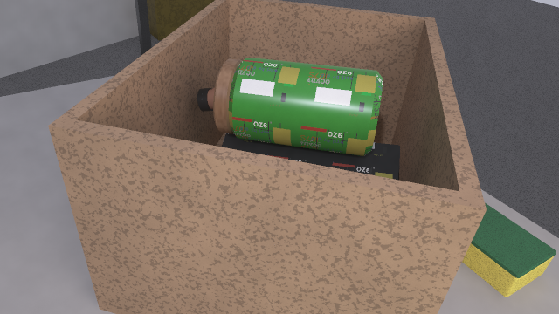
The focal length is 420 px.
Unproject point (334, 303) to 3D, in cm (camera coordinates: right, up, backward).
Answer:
(4.3, -11.6, -33.9)

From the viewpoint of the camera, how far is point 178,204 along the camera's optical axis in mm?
316

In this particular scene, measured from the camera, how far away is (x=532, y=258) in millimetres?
482

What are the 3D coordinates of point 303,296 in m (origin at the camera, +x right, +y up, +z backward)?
(0.019, -0.112, -0.342)

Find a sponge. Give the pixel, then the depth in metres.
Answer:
(507,254), 0.484 metres

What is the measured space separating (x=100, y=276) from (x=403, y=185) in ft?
0.957

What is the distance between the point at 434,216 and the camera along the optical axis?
27.1 cm

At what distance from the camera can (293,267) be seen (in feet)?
1.070

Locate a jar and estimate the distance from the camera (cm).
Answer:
(299,104), 36.7 cm

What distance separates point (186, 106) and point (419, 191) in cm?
33.7

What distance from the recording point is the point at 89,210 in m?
0.343

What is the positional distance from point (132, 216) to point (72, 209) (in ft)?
0.185

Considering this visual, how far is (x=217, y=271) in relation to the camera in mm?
350

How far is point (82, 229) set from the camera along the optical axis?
1.181ft

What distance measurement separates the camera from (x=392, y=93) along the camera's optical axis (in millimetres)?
641
